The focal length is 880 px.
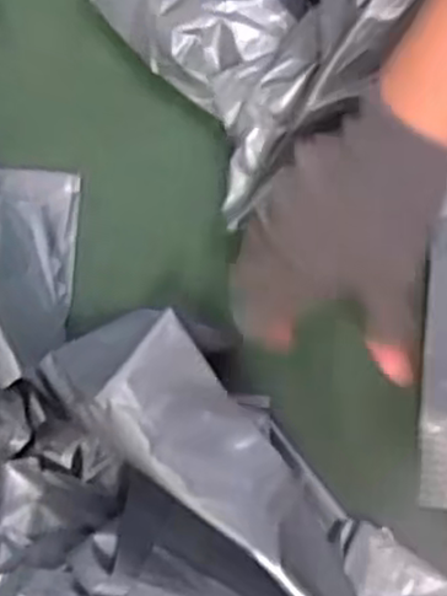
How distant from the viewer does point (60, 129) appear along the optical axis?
2.055 ft

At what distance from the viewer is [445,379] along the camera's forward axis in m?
0.556

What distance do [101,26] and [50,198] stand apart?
0.126 meters

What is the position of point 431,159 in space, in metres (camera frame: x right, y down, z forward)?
(0.097, -0.065, 0.401)

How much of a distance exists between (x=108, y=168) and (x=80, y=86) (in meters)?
0.065

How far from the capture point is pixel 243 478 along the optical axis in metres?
0.483

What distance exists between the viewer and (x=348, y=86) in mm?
507

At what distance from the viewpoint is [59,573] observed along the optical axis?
0.455 m

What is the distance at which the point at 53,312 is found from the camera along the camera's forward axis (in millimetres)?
573

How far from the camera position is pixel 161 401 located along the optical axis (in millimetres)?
491

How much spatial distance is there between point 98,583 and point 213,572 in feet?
0.191

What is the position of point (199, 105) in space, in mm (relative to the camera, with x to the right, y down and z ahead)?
(-16, -132, 600)

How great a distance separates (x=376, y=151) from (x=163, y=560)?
0.232m

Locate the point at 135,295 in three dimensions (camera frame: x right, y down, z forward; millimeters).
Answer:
(-56, -3, 595)

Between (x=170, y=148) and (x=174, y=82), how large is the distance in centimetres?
4.5

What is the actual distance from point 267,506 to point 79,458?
13.9 centimetres

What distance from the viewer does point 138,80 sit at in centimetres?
61.6

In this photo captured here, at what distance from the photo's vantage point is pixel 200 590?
0.457 metres
